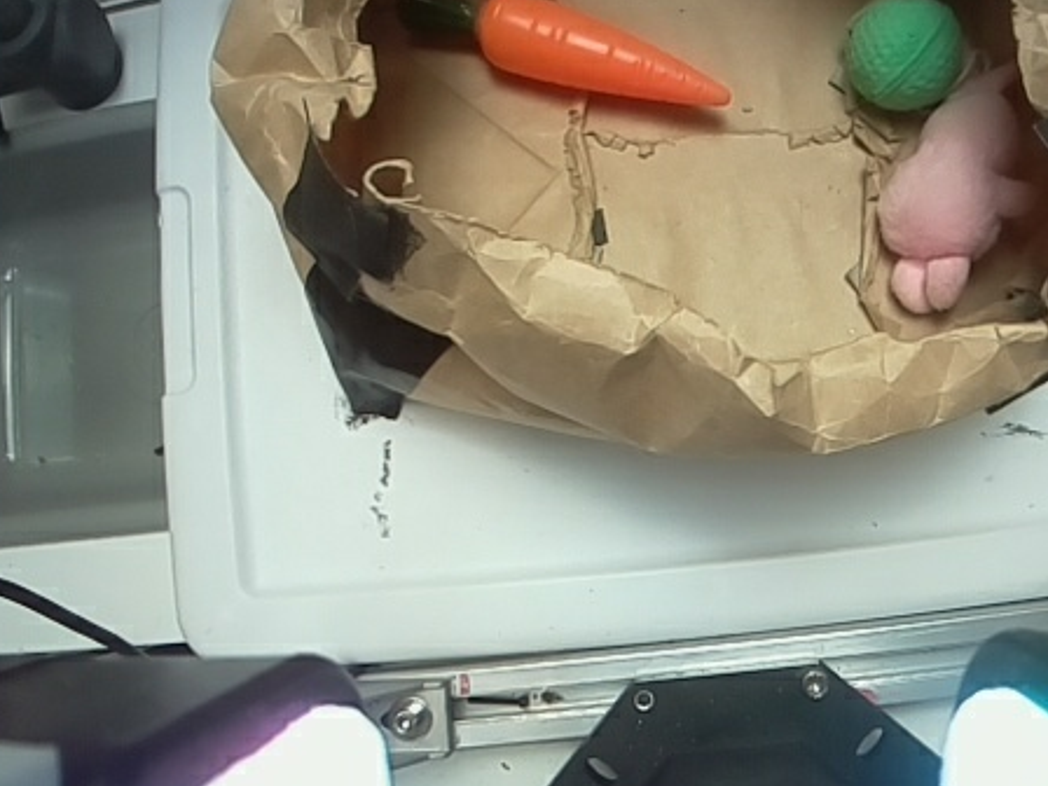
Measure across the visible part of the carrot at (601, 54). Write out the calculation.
Physical size ~ 12.9 cm
Opposite edges: (399, 3), (721, 84)
Size in the image = sqrt((721 - 399)**2 + (84 - 3)**2) = 332 px
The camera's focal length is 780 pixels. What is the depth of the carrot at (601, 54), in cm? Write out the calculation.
Distance = focal length * physical size / size in the image = 780 * 12.9 / 332 = 30.3 cm
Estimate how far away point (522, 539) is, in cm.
28.9
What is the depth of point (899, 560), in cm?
28.7
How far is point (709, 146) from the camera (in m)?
0.30
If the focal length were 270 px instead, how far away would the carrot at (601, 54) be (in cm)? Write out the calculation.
Distance = focal length * physical size / size in the image = 270 * 12.9 / 332 = 10.5 cm
